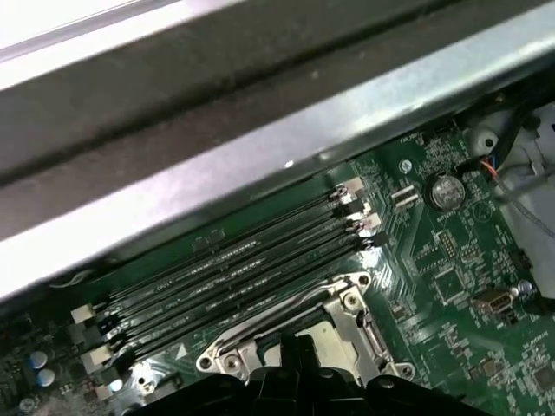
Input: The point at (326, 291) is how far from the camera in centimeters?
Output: Close to 18.4 cm.
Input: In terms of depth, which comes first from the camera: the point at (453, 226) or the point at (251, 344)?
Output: The point at (251, 344) is closest.
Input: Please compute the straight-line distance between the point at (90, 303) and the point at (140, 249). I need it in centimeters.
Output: About 3.4 cm, straight-line.
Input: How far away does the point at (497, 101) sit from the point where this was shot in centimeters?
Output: Its depth is about 18.8 cm.
